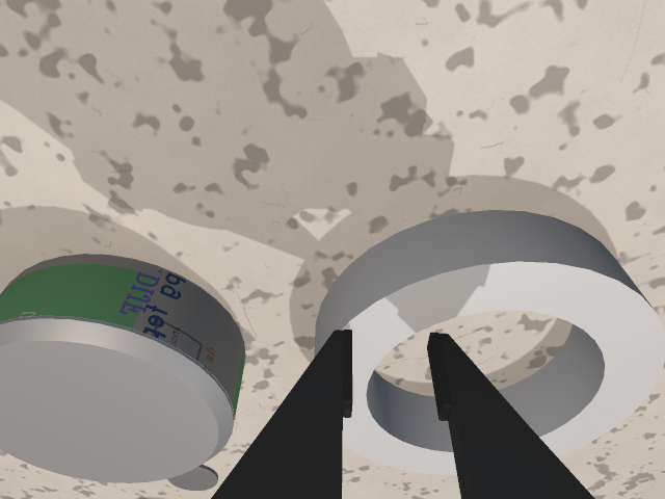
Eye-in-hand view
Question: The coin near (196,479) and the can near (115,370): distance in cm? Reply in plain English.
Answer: That's roughly 13.5 cm.

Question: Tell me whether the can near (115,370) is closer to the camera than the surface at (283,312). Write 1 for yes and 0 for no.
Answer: 1

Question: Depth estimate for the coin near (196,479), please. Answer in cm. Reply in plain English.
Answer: Around 23.5 cm.

